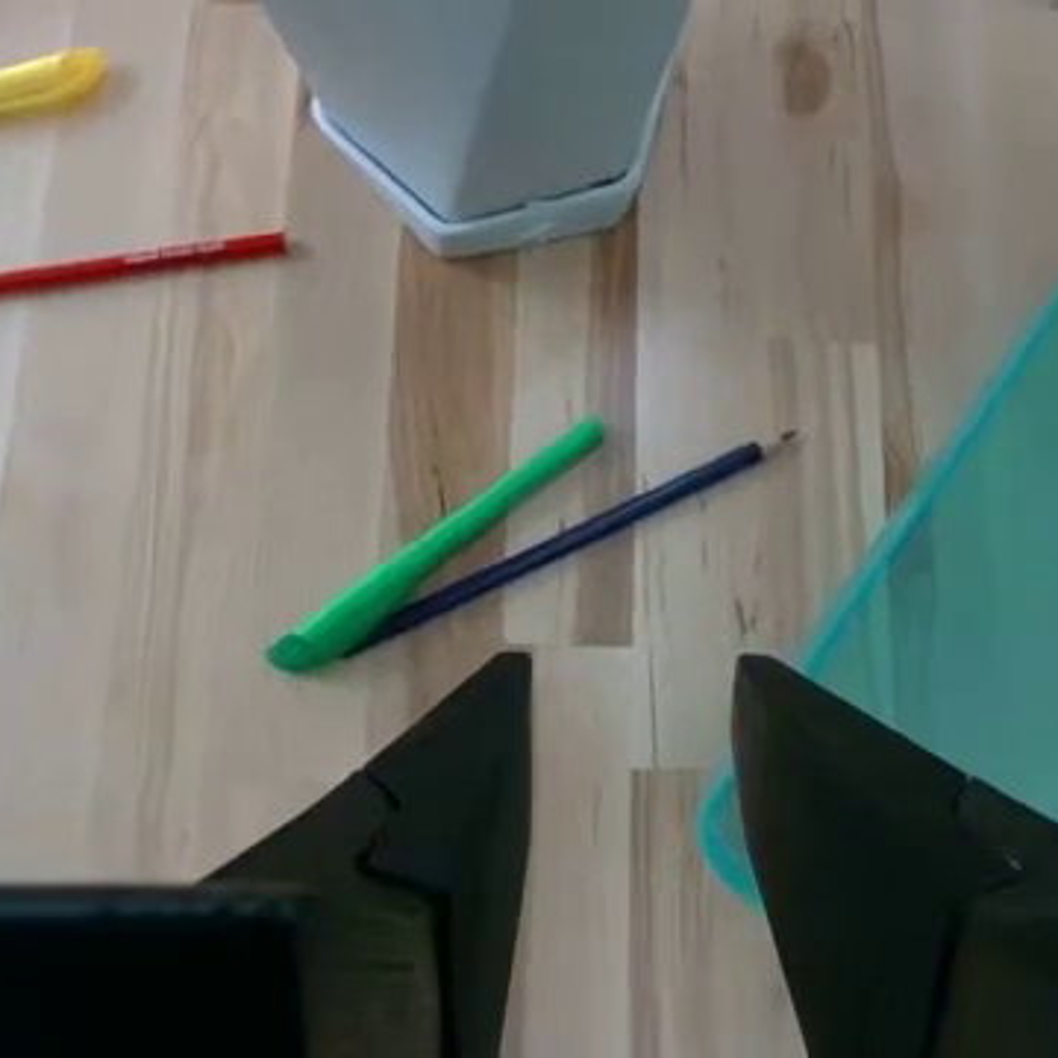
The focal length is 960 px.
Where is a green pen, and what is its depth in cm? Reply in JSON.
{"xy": [330, 633], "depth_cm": 31.3}
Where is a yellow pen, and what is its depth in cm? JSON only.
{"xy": [48, 83], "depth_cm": 35.9}
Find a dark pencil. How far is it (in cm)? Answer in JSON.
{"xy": [459, 592], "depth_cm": 32.2}
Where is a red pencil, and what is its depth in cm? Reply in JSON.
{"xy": [95, 268], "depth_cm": 34.5}
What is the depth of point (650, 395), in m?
0.340
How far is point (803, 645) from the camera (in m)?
0.322
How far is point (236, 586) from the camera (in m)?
0.323
